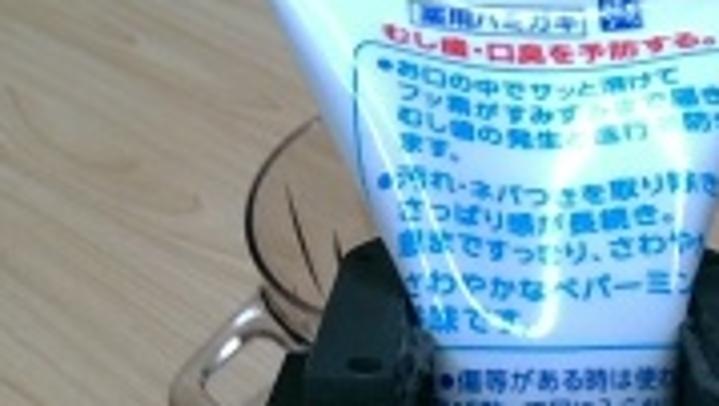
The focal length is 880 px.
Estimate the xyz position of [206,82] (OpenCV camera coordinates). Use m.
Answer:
(-0.068, -0.054, 0.419)

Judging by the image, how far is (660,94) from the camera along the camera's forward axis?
83mm

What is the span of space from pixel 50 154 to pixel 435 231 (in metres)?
0.343

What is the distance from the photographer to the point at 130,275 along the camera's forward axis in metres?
0.338

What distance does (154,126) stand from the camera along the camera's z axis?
40.1 centimetres

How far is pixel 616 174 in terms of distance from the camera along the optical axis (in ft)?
0.272

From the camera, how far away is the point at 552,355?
8.2 centimetres

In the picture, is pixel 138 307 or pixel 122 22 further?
pixel 122 22

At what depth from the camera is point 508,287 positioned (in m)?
0.083

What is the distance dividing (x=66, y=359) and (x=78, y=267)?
4.4 cm

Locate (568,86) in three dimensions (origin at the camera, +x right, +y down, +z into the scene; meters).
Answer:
(0.020, -0.011, 0.084)

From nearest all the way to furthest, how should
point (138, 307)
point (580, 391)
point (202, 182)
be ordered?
point (580, 391)
point (138, 307)
point (202, 182)

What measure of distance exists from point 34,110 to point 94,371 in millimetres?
161

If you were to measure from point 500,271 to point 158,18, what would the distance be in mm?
408

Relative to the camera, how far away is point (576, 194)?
0.272 ft

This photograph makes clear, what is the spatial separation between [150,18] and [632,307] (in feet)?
1.366

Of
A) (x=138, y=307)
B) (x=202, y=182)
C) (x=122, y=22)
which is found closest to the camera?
(x=138, y=307)

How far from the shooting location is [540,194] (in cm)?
8.3

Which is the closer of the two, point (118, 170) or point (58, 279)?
point (58, 279)

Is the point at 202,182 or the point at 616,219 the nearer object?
the point at 616,219

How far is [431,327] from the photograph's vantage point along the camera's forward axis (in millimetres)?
85

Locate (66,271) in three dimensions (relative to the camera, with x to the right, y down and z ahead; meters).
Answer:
(-0.110, 0.027, 0.345)

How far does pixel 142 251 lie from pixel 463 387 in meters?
0.279
